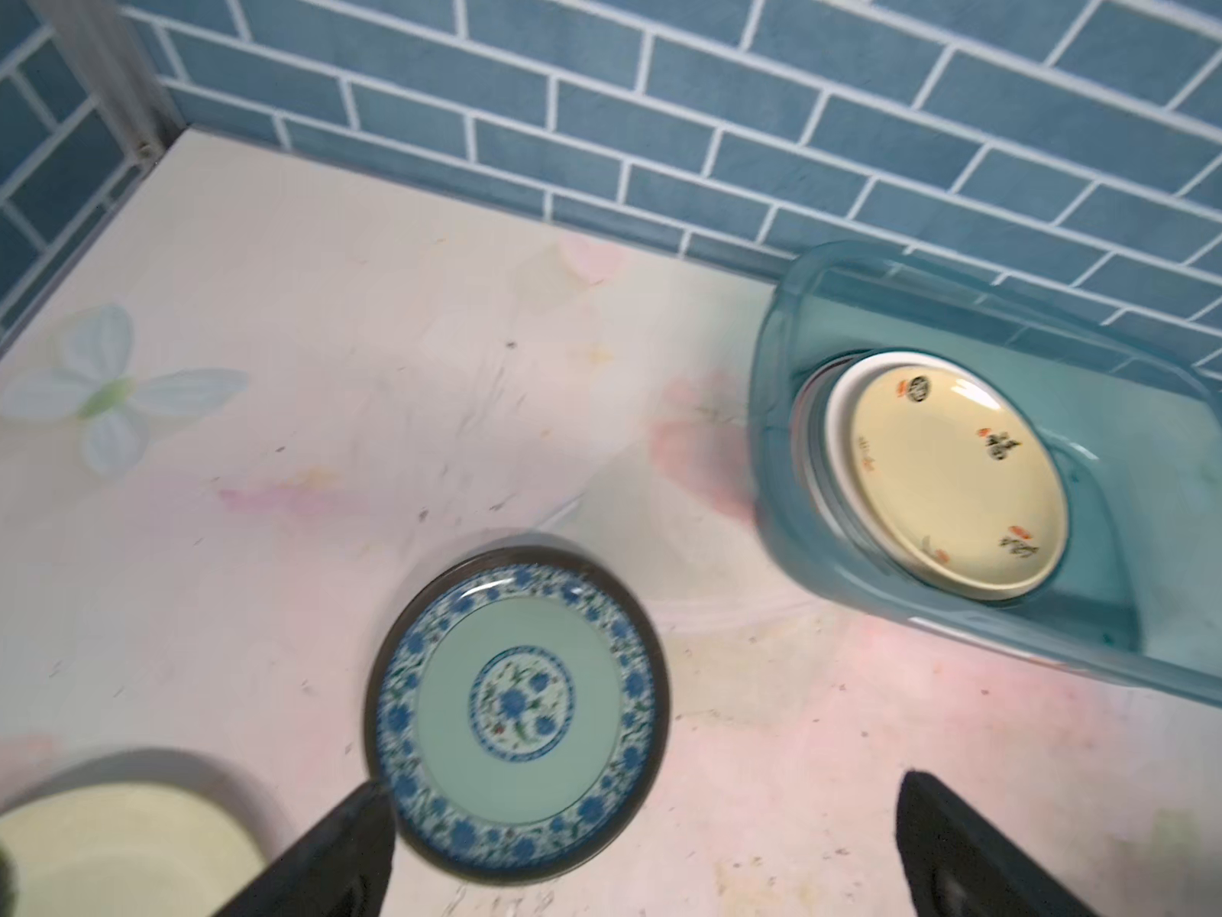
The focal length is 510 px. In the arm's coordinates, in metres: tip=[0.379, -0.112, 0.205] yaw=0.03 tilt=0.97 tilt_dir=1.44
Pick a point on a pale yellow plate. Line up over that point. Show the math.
Pale yellow plate: pixel (945, 475)
Going straight down, the gripper lands at: (556, 781)
Error right in the picture ≈ 0.249 m
Error up in the picture ≈ 0.176 m
Picture right, in the arm's axes = (cos(yaw), sin(yaw)) = (cos(0.03), sin(0.03)) = (1.000, 0.030)
Picture up, in the arm's axes = (-sin(yaw), cos(yaw)) = (-0.030, 1.000)
Move = error right · picture right + error up · picture up = 0.249 · (1.000, 0.030) + 0.176 · (-0.030, 1.000) = (0.244, 0.183) m
New position = tip + move = (0.379, -0.112) + (0.244, 0.183) = (0.623, 0.071) m
Distance to move = √(0.244² + 0.183²) = 0.305 m
Lined up already (within 0.02 m)? 0.305 ≥ 0.02, so no
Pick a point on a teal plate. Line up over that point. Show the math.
Teal plate: pixel (518, 692)
Going straight down, the gripper lands at: (556, 781)
Error right in the picture ≈ -0.024 m
Error up in the picture ≈ 0.040 m
Picture right, in the arm's axes = (cos(yaw), sin(yaw)) = (cos(0.03), sin(0.03)) = (1.000, 0.030)
Picture up, in the arm's axes = (-sin(yaw), cos(yaw)) = (-0.030, 1.000)
Move = error right · picture right + error up · picture up = -0.024 · (1.000, 0.030) + 0.040 · (-0.030, 1.000) = (-0.025, 0.039) m
New position = tip + move = (0.379, -0.112) + (-0.025, 0.039) = (0.354, -0.073) m
Distance to move = √((-0.025)² + 0.039²) = 0.046 m
Lined up already (within 0.02 m)? 0.046 ≥ 0.02, so no
